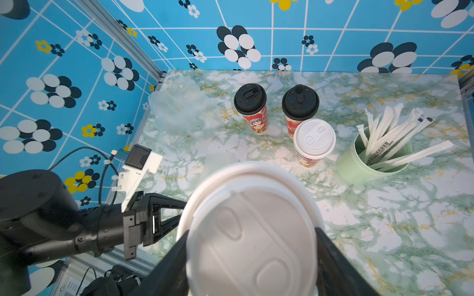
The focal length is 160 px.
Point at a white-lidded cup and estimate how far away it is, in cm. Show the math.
Location: (315, 134)
Edge pixels: (309, 119), (320, 159)
Span in the image = √((320 − 309)² + (159 − 119)²) = 41 px
Real span ≈ 8.8 cm
Depth = focal length × real span ÷ span in the image = 160 × 8.8 ÷ 41 = 34.3 cm
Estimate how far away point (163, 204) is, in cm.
28.4
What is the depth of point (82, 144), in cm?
58.7
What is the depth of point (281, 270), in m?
0.083
